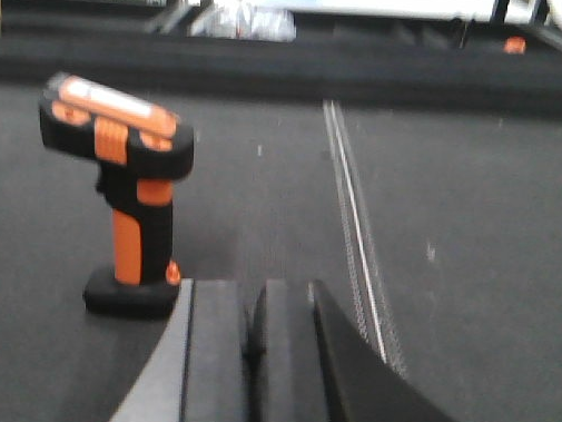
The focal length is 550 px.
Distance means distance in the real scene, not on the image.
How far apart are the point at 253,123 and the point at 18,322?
0.468 m

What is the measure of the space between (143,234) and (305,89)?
55.4 centimetres

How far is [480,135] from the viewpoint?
817 mm

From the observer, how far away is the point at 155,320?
441 millimetres

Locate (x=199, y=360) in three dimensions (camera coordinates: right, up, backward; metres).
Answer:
(-0.014, -0.025, -0.096)

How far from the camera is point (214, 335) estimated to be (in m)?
0.103

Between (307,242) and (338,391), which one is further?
(307,242)

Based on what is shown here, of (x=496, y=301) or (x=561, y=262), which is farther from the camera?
(x=561, y=262)

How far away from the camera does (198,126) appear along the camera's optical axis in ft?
2.588

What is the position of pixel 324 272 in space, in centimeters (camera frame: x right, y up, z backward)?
(3.9, -5.6, -51.2)

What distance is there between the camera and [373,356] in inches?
3.91

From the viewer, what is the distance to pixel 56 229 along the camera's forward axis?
1.759ft

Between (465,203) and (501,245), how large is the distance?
0.268 feet

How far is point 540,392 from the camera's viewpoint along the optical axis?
1.347 ft

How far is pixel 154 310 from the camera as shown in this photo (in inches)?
17.08

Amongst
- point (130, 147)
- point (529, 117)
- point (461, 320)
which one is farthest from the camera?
point (529, 117)

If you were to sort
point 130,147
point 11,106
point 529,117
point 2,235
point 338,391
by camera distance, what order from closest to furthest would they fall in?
point 338,391
point 130,147
point 2,235
point 11,106
point 529,117

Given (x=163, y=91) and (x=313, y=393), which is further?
(x=163, y=91)

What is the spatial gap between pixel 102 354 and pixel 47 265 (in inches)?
4.95

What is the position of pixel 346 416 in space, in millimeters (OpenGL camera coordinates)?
(9, -29, -81)

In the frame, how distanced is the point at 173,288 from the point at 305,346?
0.347m

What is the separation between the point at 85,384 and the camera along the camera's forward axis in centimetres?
38.3

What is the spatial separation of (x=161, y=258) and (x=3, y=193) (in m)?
0.268
